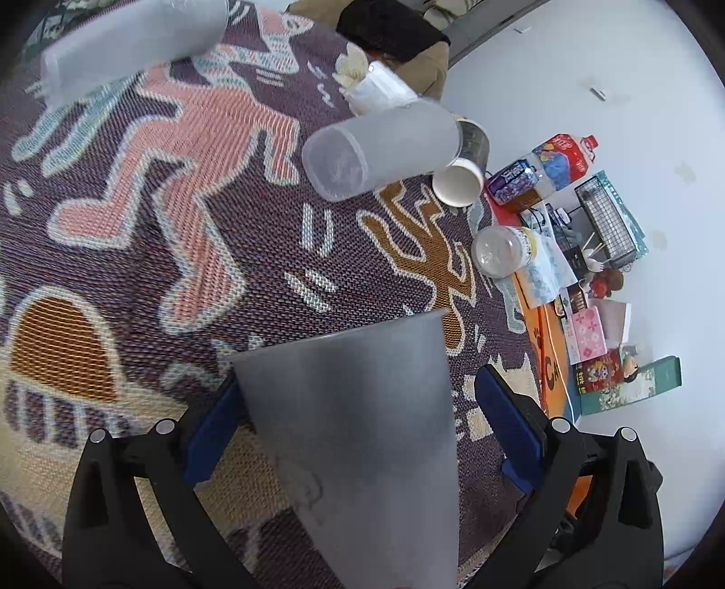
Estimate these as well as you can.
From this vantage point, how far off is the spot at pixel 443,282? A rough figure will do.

26 cm

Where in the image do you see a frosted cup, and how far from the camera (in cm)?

358,435, 8 cm

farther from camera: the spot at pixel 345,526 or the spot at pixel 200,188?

the spot at pixel 200,188

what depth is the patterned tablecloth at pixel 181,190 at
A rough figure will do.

13 cm

